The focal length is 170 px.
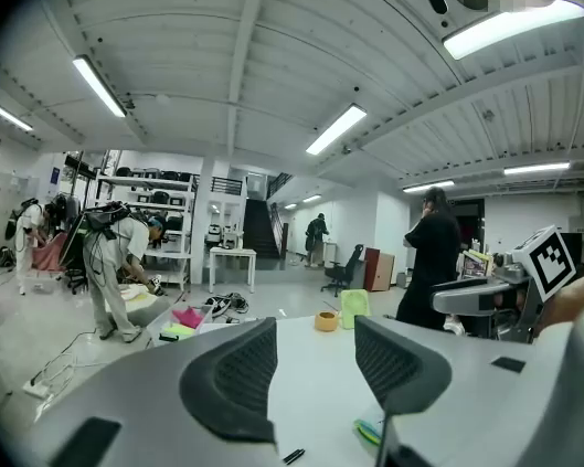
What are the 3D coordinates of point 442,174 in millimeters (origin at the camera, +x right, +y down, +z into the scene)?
(3143, -1300, 2607)

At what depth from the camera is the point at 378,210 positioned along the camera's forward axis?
11.608ft

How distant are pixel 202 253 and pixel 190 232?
1.521ft

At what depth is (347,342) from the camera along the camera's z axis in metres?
0.505

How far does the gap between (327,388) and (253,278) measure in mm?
2862

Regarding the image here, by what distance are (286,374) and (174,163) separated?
5061mm

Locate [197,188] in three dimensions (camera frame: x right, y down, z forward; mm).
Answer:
(-1873, -883, 3075)

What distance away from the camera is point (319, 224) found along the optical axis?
4.142m

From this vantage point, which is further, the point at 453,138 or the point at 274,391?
the point at 453,138

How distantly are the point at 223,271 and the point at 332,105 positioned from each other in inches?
140.91

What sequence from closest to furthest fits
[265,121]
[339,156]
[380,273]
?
[265,121], [339,156], [380,273]

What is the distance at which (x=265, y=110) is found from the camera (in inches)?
82.83

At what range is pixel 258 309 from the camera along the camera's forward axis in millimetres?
2260

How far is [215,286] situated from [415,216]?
17.884 ft

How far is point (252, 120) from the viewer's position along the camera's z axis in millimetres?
2368

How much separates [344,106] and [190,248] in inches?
136.71

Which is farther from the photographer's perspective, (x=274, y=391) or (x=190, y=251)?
(x=190, y=251)

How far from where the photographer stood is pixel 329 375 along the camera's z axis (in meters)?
0.352

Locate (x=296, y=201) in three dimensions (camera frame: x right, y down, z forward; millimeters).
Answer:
(127, -1005, 5177)

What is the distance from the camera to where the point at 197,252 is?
3075mm

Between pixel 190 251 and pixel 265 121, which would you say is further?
pixel 190 251

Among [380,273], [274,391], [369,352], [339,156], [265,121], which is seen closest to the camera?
[369,352]

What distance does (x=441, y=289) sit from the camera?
0.170 metres
